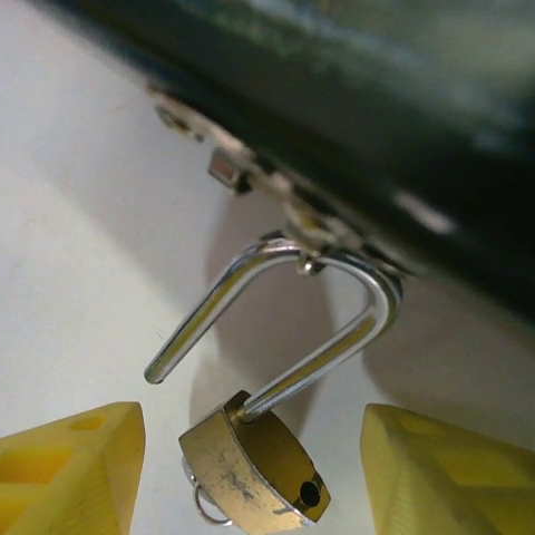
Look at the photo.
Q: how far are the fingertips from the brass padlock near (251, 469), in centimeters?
0.9 centimeters.
